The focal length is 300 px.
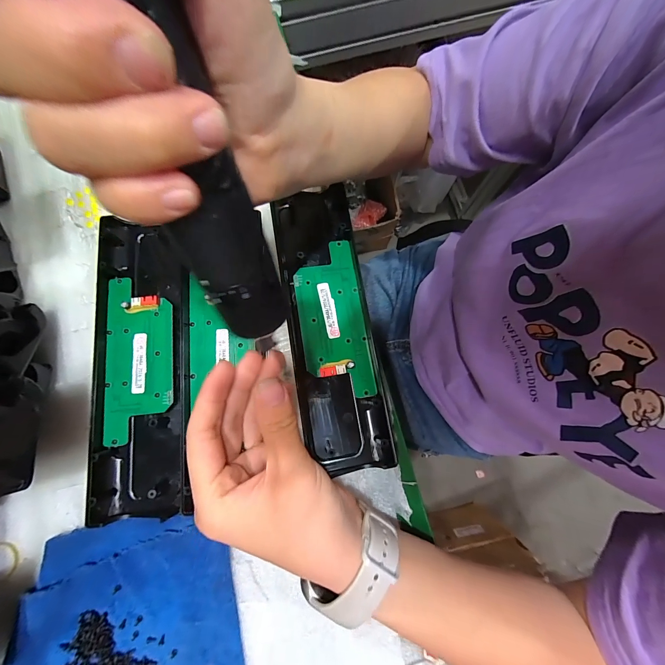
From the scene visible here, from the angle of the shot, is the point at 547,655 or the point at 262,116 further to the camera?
the point at 547,655

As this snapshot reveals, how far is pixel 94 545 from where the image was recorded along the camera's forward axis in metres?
0.227

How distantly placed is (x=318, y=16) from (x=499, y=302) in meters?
0.404

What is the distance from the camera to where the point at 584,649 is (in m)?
0.194

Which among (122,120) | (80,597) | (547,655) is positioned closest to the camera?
(122,120)

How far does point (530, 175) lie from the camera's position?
0.256 meters

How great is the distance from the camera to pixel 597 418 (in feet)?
0.675

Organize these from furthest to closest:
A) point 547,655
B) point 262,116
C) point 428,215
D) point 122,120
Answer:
point 428,215
point 547,655
point 262,116
point 122,120

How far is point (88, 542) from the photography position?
0.227m

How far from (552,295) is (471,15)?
44.7cm

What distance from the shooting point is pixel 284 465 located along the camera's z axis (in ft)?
0.498

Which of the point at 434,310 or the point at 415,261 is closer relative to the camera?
the point at 434,310

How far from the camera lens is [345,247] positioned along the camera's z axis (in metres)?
0.269

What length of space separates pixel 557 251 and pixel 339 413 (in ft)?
0.644

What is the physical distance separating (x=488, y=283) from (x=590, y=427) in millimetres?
133

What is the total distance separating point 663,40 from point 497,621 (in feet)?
1.074

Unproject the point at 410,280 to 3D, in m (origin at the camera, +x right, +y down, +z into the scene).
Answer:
(0.113, -0.074, 0.429)

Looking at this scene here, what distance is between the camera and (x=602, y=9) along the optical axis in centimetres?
15.6

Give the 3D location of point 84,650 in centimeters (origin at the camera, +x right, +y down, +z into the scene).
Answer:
(-17.7, 22.7, 21.3)

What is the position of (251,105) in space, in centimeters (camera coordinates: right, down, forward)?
(-2.8, -7.9, 10.4)

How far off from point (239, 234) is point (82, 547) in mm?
274

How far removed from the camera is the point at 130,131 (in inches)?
2.95
